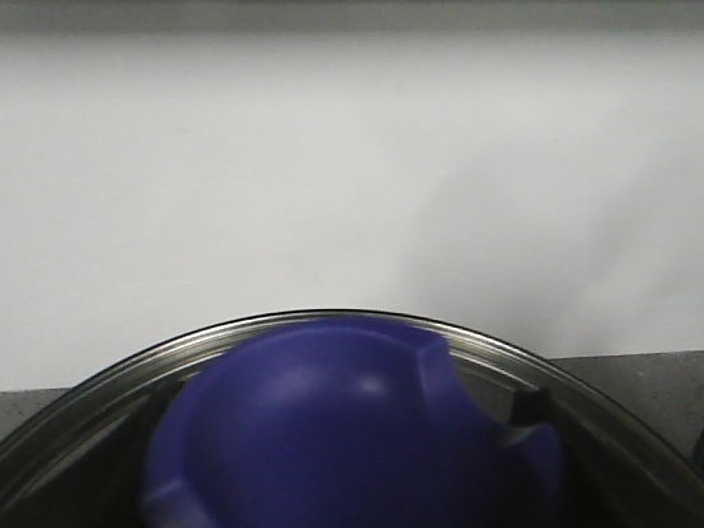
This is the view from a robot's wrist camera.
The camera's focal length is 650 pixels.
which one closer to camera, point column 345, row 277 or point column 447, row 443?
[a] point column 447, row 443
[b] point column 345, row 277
[a]

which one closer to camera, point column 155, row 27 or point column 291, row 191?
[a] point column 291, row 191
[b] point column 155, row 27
[b]

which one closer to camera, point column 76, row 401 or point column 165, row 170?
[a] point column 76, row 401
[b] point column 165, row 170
[a]

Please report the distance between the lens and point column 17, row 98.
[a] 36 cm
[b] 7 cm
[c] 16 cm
[a]

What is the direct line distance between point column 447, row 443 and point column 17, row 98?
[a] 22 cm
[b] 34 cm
[b]

